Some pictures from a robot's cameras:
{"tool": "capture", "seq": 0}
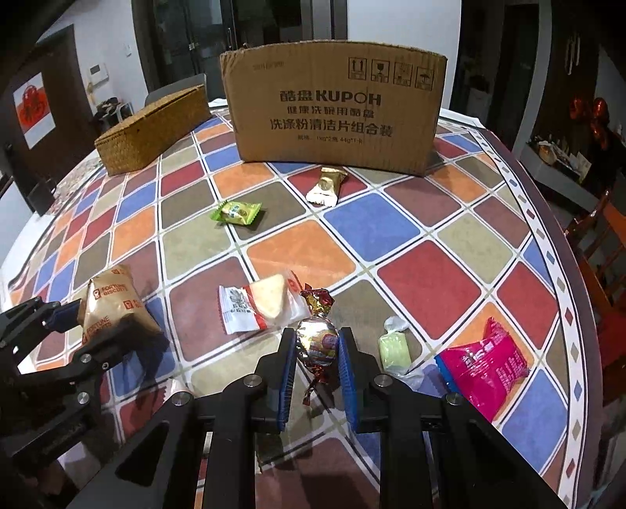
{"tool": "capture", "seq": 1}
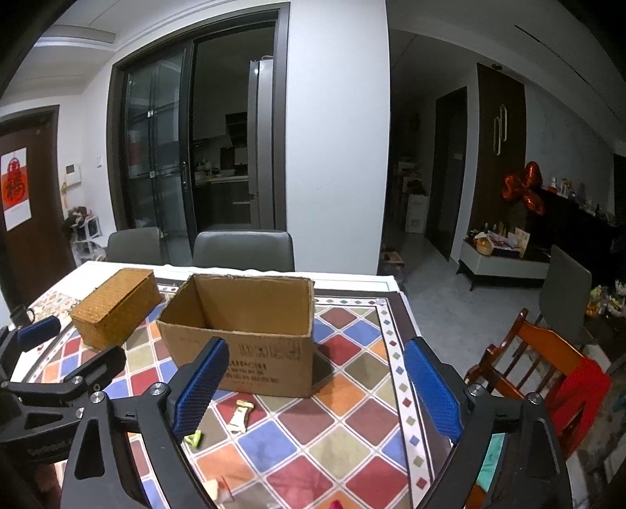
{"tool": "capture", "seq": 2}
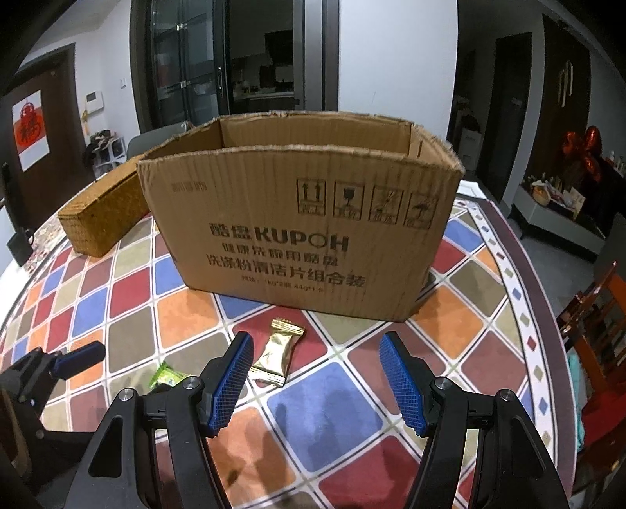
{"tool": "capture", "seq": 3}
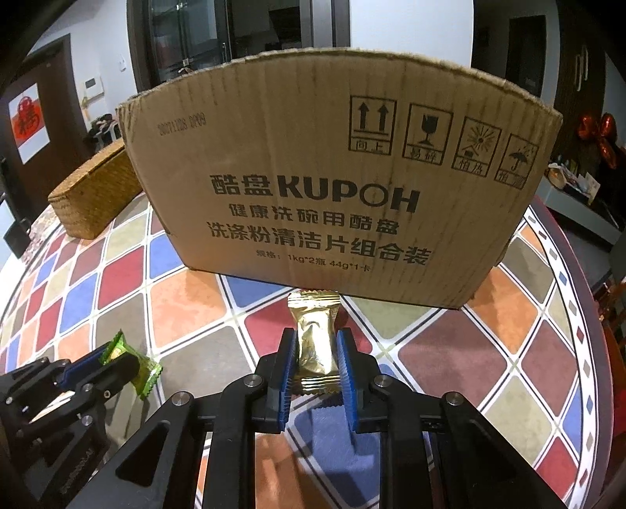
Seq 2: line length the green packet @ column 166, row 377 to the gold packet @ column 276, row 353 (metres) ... 0.10
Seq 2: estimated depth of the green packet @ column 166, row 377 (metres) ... 0.16
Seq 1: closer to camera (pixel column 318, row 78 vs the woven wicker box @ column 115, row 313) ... woven wicker box @ column 115, row 313
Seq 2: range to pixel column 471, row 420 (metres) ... 0.06
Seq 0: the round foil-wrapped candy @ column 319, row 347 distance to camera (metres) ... 0.11
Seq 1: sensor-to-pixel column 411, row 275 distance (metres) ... 2.25
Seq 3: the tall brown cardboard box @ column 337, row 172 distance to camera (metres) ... 0.10
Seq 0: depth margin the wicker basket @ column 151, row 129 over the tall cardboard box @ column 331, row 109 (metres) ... 0.11
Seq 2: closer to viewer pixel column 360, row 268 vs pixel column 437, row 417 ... pixel column 437, row 417
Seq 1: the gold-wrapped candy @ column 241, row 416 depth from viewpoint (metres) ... 0.31
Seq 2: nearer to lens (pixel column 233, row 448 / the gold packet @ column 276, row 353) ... pixel column 233, row 448
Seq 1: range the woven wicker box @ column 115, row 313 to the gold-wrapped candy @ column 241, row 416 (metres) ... 0.38
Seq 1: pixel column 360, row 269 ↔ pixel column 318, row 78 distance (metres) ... 1.24
